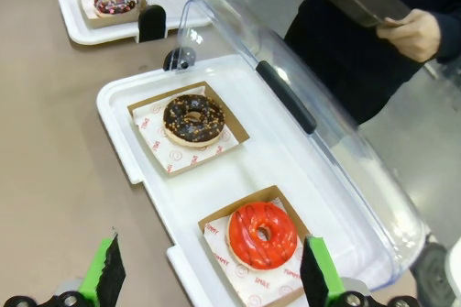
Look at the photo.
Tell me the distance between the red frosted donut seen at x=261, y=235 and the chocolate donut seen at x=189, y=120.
Approximately 0.196 meters

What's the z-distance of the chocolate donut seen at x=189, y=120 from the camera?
Approximately 0.490 meters

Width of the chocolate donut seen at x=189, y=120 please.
Approximately 0.090 meters

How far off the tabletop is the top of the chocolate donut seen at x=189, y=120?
Approximately 0.038 meters

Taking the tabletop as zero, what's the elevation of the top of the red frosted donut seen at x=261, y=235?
Approximately 0.047 meters

